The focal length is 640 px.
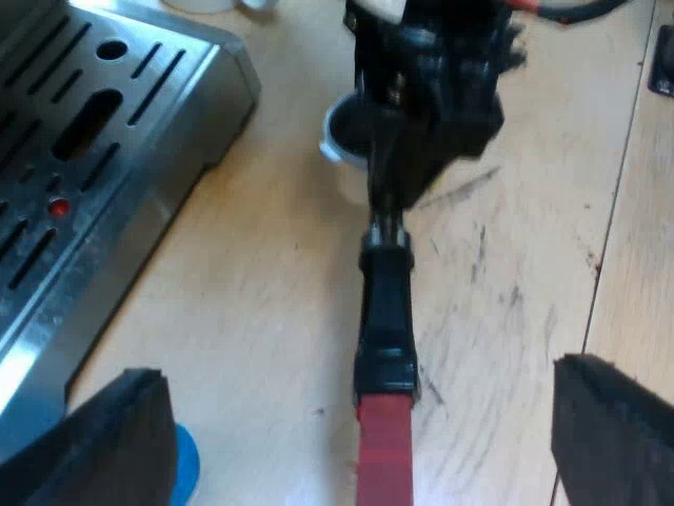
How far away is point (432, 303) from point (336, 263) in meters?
0.061

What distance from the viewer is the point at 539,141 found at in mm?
440

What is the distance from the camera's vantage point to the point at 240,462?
315 millimetres

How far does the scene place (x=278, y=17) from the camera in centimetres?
49.4

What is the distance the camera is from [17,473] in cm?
8.2

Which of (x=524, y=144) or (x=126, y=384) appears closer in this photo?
(x=126, y=384)

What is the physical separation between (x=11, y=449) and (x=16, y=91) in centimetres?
19.6

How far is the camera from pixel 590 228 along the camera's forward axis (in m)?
0.404

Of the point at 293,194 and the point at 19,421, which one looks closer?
the point at 19,421

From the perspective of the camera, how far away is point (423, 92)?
0.219m

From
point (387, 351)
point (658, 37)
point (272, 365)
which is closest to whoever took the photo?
point (387, 351)

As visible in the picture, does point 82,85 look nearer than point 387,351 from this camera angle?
No

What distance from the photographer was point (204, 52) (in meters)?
0.385

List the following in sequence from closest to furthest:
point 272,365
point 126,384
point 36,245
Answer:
1. point 126,384
2. point 36,245
3. point 272,365

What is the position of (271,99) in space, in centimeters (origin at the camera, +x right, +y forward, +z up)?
(-5.2, 44.7, 11.8)

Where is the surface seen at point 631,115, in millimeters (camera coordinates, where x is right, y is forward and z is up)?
(204, 460, 110)

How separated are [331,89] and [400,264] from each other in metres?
0.219

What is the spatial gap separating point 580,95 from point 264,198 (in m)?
0.245

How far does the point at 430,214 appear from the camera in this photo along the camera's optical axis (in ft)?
1.318

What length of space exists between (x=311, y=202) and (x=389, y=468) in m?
0.213

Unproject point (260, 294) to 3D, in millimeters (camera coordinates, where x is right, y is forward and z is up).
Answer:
(-48, 365, -14)

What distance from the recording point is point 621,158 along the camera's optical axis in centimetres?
43.6
